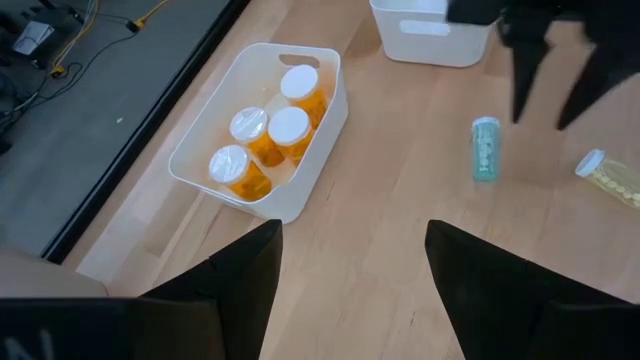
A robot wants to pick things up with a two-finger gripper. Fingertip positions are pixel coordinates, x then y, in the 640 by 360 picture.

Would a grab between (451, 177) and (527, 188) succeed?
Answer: No

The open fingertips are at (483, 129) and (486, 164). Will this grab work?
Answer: No

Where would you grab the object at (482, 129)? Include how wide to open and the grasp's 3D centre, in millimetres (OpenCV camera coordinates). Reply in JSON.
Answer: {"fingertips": [[462, 152], [509, 151]], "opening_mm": 46, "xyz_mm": [172, -33, 340]}

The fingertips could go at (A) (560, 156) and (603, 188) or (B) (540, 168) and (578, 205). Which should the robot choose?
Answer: A

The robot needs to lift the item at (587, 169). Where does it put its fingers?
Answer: [[571, 154], [606, 179]]

